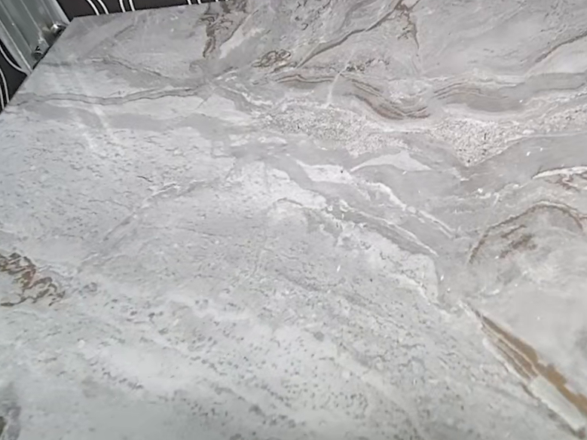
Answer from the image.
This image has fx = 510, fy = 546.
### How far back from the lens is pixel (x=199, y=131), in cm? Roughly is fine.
30 cm

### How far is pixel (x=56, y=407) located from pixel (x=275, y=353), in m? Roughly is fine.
0.08 m

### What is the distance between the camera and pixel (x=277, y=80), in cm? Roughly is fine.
31 cm

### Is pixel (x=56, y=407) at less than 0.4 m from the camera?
yes

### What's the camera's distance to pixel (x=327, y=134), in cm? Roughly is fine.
27 cm

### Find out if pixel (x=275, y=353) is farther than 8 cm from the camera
yes

